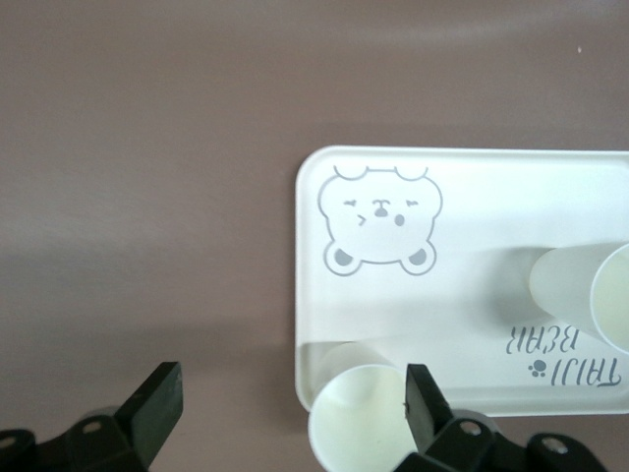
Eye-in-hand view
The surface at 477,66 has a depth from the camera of 12.5 inches.
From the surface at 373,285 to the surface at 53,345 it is 10.4 inches.
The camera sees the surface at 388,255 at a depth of 12.4 inches.
